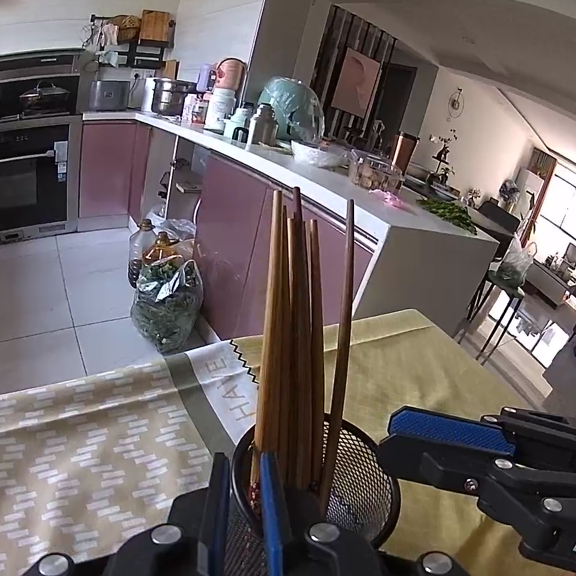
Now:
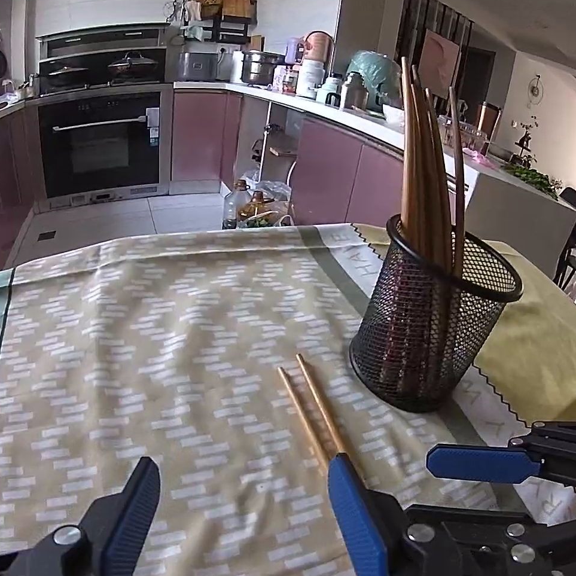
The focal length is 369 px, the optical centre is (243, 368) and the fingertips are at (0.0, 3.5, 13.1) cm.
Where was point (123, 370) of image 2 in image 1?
out of view
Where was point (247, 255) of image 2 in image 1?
[109, 414]
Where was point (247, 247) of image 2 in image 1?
[109, 402]
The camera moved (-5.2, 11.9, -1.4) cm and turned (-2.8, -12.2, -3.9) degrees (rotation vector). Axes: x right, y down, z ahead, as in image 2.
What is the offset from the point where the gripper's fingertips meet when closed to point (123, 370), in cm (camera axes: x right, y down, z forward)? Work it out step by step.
Same point in image 1: out of view, so can't triangulate
Depth by eye ≈ 21.9 cm
Right of the camera ≈ -7.4 cm
Down from the camera ≈ 0.1 cm
From the fingertips = (right, down, depth) - fingertips = (-7.4, 0.1, 21.9) - (0.0, 3.5, 13.1) = (-7.4, -3.4, 8.8) cm
Between the fingers? no
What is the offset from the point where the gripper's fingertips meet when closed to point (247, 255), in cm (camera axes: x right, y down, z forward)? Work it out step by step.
Same point in image 1: (109, 414)
Lens distortion: small
Without the rotation = (109, 414) rotated by (2.8, 12.2, 3.9) degrees = (191, 388)
Shift in y = 388 - 255 = 133 px
Pixels from centre = 388 - 368 = 20 px
Depth = (focal length * move down - pixels from centre * move ahead) / shift = (369 * 11.9 - 20 * (-1.4)) / 133 = (4391.1 - (-28)) / 133 = 4419.1 / 133 = 33.2 cm
Right of the camera ≈ 0.4 cm
Down from the camera ≈ -10.5 cm
From the fingertips = (right, down, depth) - fingertips = (0.4, -10.5, 33.2) - (0.0, 3.5, 13.1) = (0.4, -14.0, 20.1) cm
Between the fingers? no
